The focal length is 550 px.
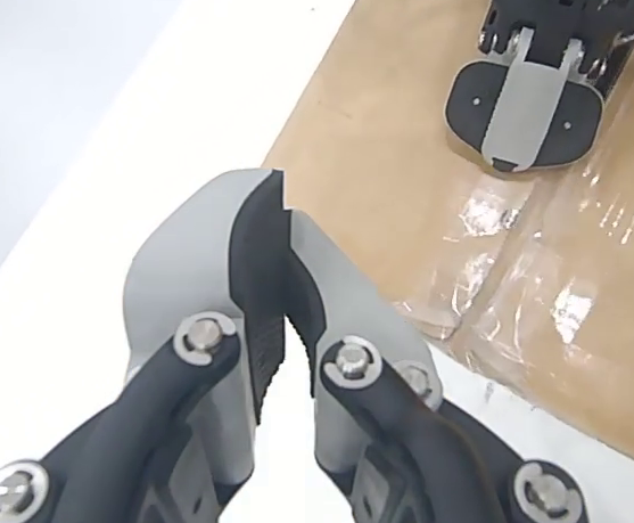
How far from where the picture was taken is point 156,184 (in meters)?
0.50

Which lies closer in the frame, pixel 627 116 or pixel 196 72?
pixel 627 116

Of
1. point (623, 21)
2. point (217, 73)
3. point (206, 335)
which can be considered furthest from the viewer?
point (217, 73)

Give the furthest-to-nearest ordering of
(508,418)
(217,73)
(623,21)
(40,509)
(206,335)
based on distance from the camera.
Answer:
(217,73) → (508,418) → (623,21) → (206,335) → (40,509)

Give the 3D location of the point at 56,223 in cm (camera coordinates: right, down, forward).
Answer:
(-26.5, -3.8, 53.6)

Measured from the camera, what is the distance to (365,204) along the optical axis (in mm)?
241

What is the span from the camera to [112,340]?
480mm

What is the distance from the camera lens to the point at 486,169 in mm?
224

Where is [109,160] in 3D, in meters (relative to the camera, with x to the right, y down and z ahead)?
(-0.207, -0.101, 0.528)

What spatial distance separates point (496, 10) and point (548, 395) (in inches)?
5.57

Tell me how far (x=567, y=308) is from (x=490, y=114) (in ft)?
0.27

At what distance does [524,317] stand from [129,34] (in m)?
1.58

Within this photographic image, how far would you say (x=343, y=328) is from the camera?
9.9 cm

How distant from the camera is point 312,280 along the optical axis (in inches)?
4.33

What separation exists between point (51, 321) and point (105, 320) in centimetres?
6.7

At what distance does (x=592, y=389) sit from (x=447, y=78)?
0.454 feet

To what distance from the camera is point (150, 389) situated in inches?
3.07

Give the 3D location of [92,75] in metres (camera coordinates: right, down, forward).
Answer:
(-0.654, -0.540, 1.511)

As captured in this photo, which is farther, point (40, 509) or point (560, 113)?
point (560, 113)

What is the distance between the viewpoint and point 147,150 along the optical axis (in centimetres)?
51.3

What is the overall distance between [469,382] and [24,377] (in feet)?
1.33

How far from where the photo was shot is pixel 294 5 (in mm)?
484

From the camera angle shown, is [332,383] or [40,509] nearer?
[40,509]
